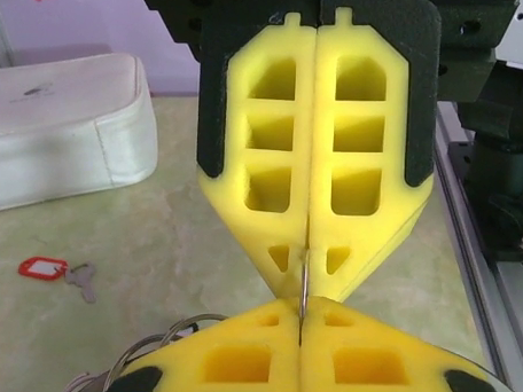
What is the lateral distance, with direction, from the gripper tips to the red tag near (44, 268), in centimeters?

23.4 to the left

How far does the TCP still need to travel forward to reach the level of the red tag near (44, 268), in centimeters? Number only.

23.1

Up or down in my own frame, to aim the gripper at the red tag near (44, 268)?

down

